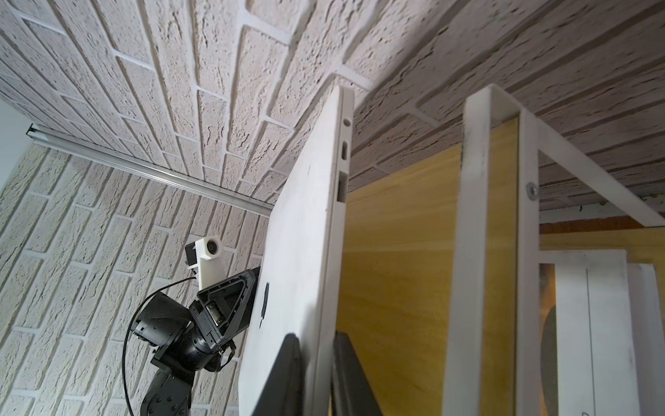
**Which one's further back, point (235, 118) or point (611, 110)?**
In this photo, of point (235, 118) and point (611, 110), the more distant one is point (235, 118).

**Which one is more distant from the lens: point (337, 336) or point (219, 305)?**
Between point (337, 336) and point (219, 305), the one lying at greater depth is point (219, 305).

**For this image, determine the depth of point (29, 58). Use centimetres. Round it.**
From the lens, point (29, 58) is about 33 cm away.

